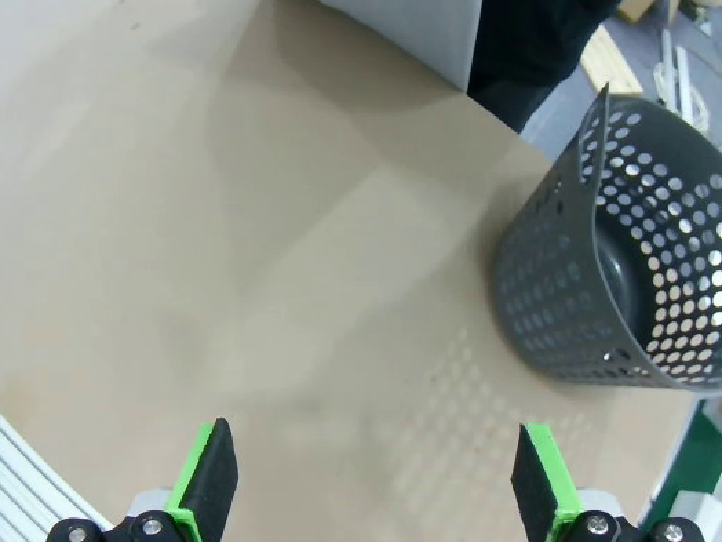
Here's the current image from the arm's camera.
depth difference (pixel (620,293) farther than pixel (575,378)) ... 86mm
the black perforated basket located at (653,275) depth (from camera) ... 501mm
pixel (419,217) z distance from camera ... 508mm
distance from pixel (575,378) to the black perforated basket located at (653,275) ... 174mm
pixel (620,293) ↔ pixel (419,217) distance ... 255mm
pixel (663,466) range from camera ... 481mm
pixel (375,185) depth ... 510mm
